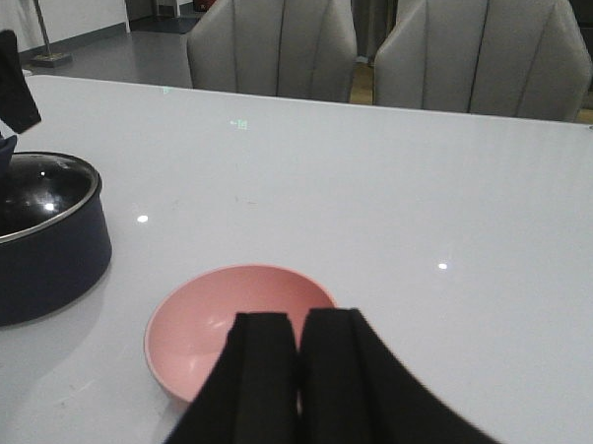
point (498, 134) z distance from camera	0.758 m
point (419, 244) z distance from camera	0.514 m
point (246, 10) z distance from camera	1.316 m
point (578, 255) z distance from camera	0.498 m
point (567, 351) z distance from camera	0.392 m
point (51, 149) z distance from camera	0.728 m
